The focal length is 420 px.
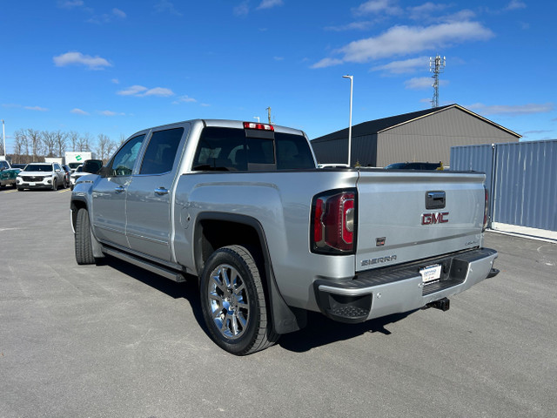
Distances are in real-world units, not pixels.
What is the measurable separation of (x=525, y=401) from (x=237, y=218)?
2.38 m

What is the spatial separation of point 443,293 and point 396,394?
2.83ft

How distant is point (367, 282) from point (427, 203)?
35.5 inches

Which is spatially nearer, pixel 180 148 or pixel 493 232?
pixel 180 148

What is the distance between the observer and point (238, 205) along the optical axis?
3293 millimetres

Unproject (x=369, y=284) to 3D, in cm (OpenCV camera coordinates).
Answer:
(58, 48, 269)

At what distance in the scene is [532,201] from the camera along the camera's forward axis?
9859 millimetres

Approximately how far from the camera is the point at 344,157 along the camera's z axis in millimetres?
54625

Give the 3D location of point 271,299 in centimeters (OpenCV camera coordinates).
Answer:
(-5, 66, 308)

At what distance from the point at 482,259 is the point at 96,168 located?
16.2ft

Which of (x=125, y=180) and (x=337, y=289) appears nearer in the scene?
(x=337, y=289)

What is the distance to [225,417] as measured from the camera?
2.58m

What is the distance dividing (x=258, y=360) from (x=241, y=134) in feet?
7.97

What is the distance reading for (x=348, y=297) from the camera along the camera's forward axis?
260 cm

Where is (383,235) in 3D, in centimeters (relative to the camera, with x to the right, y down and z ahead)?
(73, 18, 290)

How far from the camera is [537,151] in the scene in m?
9.73

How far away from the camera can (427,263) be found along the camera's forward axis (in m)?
3.29

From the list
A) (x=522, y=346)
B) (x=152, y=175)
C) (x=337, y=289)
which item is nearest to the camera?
(x=337, y=289)

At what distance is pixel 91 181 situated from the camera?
602 cm

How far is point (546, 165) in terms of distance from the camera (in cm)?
953

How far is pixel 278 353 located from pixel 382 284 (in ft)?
4.09

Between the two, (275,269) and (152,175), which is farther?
(152,175)

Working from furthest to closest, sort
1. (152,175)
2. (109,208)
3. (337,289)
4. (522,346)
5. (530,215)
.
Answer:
1. (530,215)
2. (109,208)
3. (152,175)
4. (522,346)
5. (337,289)
